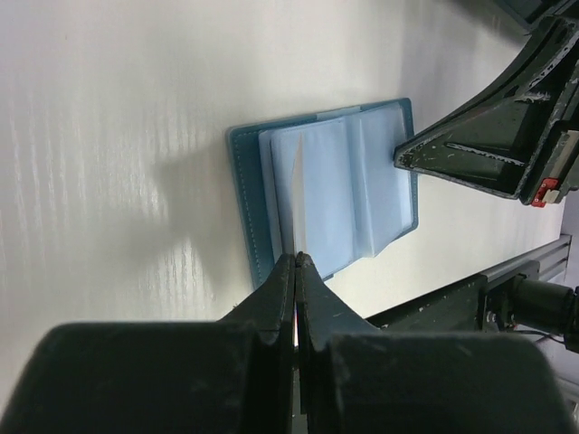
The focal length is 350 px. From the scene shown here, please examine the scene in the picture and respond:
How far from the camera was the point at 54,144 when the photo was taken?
4.94 inches

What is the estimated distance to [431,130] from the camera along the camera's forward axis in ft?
0.77

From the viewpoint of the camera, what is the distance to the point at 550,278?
2.012ft

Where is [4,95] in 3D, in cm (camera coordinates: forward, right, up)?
(11.4, -9.5, 4.0)

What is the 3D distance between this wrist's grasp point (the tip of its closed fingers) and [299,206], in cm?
4.8

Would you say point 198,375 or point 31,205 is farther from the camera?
point 31,205

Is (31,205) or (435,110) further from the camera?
(435,110)

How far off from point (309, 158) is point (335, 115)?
0.127 ft

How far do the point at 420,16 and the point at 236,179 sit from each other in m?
0.19

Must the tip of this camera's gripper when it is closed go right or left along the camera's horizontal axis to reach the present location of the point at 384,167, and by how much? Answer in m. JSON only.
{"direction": "right", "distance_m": 0.061}

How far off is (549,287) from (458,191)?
0.22m

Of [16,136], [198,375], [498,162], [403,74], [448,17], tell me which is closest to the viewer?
[198,375]

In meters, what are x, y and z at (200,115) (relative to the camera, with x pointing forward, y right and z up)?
(0.159, -0.042, 0.046)

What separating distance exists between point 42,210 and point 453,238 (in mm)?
330

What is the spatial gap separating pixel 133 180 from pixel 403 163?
17.5 cm

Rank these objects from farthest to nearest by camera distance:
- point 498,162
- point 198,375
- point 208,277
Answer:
point 498,162
point 208,277
point 198,375

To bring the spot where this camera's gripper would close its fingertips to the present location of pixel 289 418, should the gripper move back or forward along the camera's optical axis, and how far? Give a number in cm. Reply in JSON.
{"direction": "back", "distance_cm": 7.4}

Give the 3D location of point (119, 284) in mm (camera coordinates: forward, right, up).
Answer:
(148, -73, -28)

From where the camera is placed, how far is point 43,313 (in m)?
0.13

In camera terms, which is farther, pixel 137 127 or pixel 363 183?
pixel 363 183

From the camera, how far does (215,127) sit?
0.542 ft

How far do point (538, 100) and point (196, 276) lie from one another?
0.688 ft

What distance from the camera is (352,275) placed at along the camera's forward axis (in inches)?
9.82

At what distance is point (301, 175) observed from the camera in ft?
0.62

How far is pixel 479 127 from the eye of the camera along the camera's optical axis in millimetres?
219

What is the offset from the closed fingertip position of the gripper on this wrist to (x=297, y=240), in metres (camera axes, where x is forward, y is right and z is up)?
(0.040, 0.001, 0.007)

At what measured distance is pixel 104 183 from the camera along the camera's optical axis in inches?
5.43
